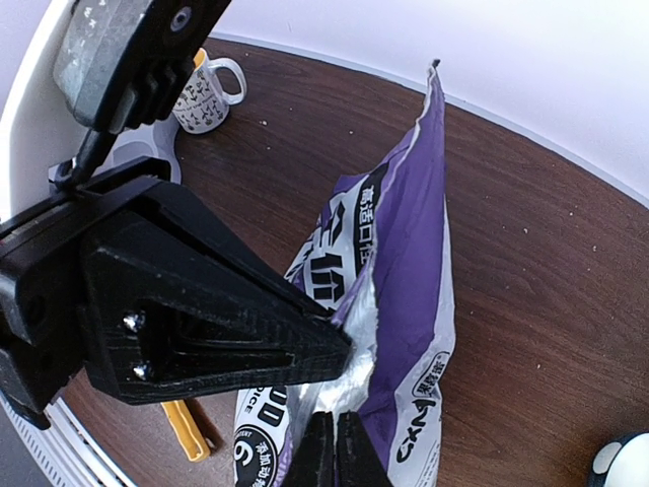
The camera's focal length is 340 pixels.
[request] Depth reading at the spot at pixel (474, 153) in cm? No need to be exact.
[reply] Approx. 45 cm
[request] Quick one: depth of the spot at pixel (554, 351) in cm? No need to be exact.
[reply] Approx. 33 cm
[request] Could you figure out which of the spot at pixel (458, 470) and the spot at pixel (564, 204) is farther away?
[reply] The spot at pixel (564, 204)
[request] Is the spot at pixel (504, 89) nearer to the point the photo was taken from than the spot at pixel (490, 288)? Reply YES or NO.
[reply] NO
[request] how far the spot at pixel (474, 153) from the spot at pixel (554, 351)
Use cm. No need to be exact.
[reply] Approx. 29 cm
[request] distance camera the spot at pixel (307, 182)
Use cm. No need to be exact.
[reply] Approx. 46 cm
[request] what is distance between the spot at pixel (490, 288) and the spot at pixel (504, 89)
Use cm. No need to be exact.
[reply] Approx. 31 cm
